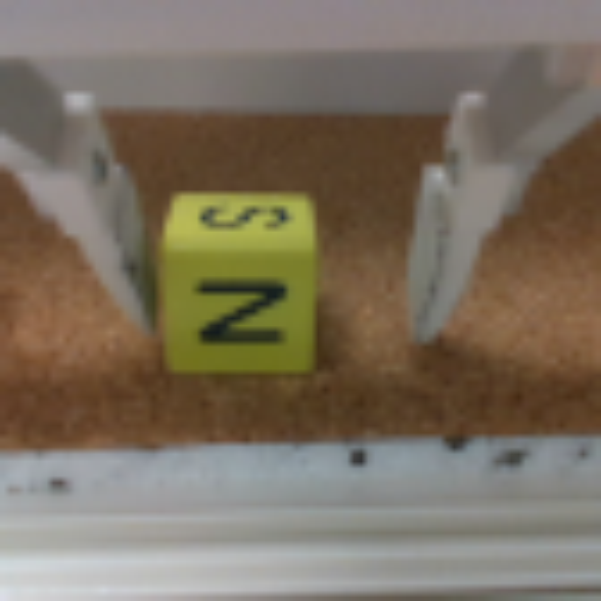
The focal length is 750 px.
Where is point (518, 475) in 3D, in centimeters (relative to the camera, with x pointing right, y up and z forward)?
(4.7, -3.9, 17.0)

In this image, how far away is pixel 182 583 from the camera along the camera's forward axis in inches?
5.87

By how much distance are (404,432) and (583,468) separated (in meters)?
0.041

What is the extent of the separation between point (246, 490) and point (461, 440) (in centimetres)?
4.9

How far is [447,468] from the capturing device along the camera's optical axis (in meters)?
0.169

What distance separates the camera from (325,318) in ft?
0.676

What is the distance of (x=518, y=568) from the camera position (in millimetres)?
151

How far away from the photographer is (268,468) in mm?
167

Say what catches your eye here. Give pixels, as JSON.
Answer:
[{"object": "white ledge", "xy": [304, 540]}]

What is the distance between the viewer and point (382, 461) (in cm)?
16.8

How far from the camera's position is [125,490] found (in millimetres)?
167

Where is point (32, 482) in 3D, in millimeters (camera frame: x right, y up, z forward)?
(-60, -40, 166)

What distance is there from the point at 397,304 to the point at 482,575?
84 millimetres

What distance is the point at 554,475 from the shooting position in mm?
170

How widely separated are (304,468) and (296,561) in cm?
2.1
